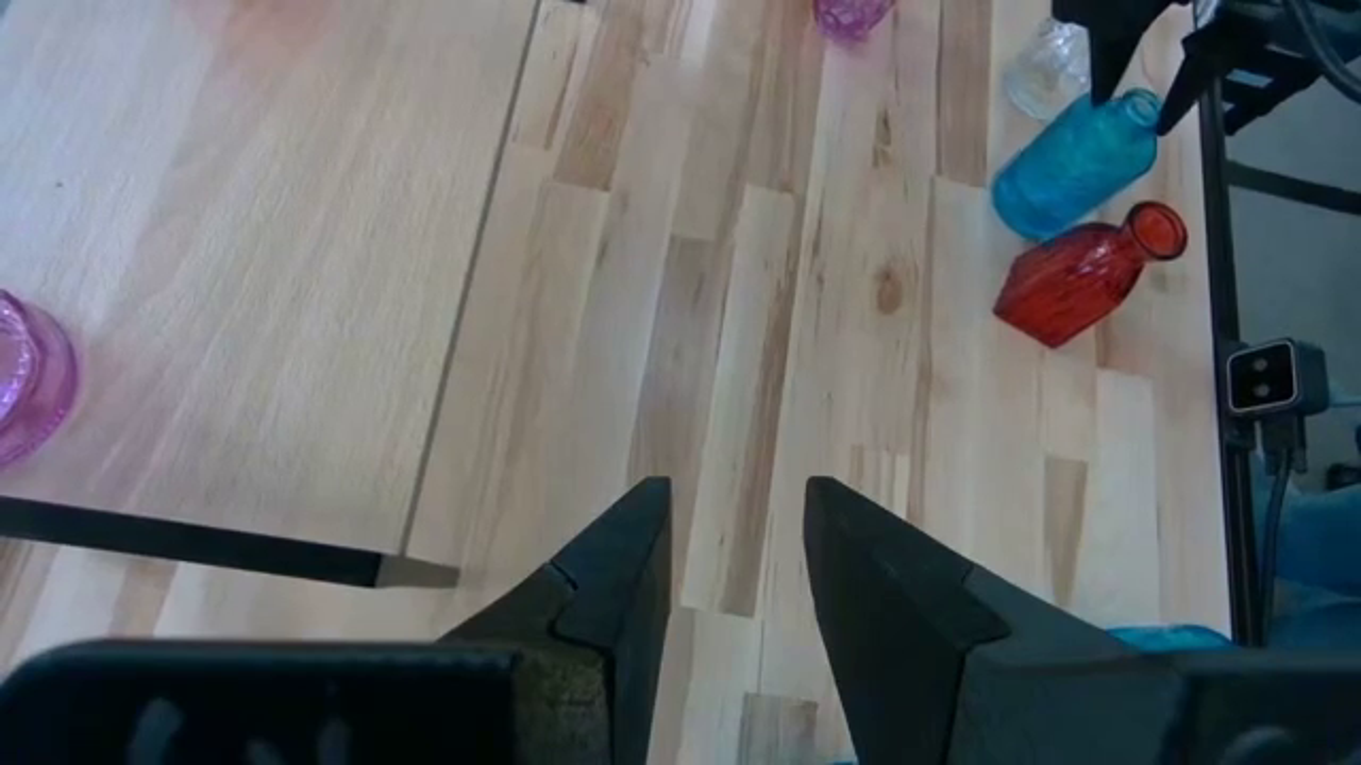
**To retreat from the red vase located at column 1074, row 275, should a gripper at the image's centre head right or left in the picture? Format: JSON**
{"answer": "left"}

**Name the side of the ribbed pink vase located at column 39, row 372 where the red vase located at column 1074, row 275 isn't, right or left. Format: JSON**
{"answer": "left"}

**If two balls were rolled at equal speed straight from the camera, one to the ribbed pink vase located at column 39, row 372 and one to the red vase located at column 1074, row 275, which object would be hit later, the red vase located at column 1074, row 275 or the ribbed pink vase located at column 39, row 372? Format: JSON**
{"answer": "the red vase"}

**Between the ribbed pink vase located at column 39, row 372 and the image centre, which has the larger pixel x-coordinate, the centre or the object? Format: JSON**
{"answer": "the centre"}

